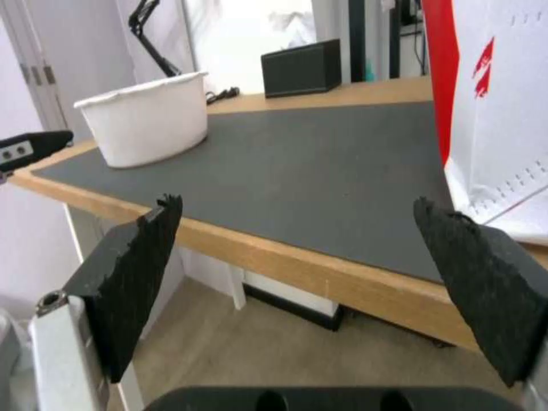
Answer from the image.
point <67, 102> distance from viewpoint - 1.027 metres
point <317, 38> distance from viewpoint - 0.880 metres
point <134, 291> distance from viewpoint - 0.089 metres
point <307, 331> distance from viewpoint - 1.225 metres
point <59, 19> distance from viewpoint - 1.004 metres
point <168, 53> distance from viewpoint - 1.147 metres
